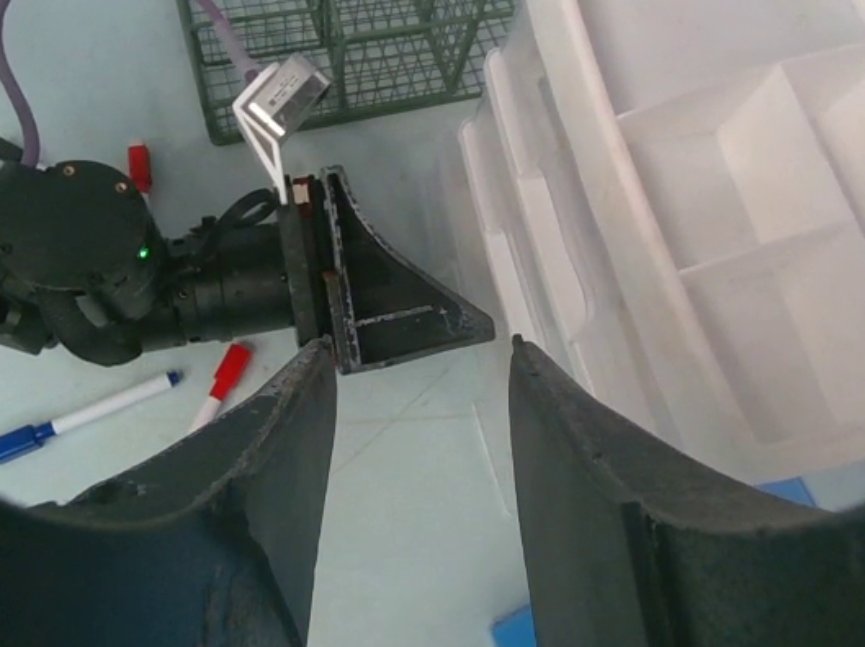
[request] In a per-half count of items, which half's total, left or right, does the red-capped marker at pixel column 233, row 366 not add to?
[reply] Right
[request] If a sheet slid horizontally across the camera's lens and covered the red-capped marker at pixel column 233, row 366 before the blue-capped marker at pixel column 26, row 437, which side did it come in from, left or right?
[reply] Right
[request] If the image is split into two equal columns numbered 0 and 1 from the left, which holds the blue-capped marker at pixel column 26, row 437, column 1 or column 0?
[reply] Column 0
